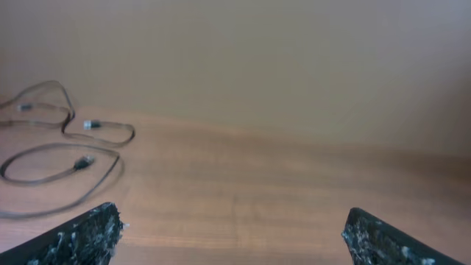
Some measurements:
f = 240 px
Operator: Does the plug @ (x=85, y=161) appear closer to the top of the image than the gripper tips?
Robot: Yes.
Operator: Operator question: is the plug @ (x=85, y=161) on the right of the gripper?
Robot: No
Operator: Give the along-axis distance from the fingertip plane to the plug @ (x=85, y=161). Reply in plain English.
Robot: For the fingertips to be even with the plug @ (x=85, y=161), the arm must advance 264 mm.
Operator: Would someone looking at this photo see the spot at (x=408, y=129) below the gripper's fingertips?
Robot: No.
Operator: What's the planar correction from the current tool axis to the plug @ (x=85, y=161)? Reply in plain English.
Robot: The sideways and vertical offset from the gripper's axis to the plug @ (x=85, y=161) is 252 mm left and 145 mm down.
